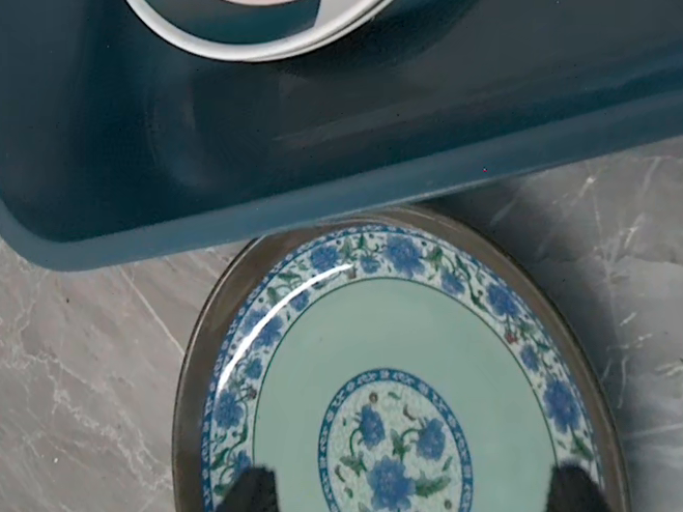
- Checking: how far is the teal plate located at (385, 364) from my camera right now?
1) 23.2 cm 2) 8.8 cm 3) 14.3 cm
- 1) 23.2 cm
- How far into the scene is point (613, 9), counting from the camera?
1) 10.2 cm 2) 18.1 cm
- 2) 18.1 cm
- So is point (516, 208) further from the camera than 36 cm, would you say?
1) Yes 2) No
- 2) No
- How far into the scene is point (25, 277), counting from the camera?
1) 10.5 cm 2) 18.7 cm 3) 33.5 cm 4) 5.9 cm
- 3) 33.5 cm
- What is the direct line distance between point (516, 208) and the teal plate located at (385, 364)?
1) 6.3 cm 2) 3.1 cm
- 1) 6.3 cm
